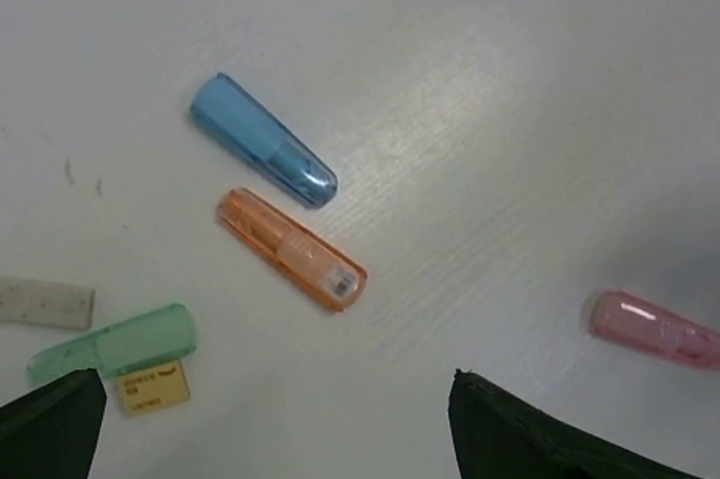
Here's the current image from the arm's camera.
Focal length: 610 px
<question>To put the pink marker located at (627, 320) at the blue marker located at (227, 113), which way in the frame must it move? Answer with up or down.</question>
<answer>Up.</answer>
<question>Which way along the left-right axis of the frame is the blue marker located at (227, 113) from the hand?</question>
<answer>Left.</answer>
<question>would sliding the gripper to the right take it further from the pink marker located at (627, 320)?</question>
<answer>Nope.</answer>
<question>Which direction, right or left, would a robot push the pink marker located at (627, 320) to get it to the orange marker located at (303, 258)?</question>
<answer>Left.</answer>
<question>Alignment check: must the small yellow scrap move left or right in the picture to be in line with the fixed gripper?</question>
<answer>Right.</answer>
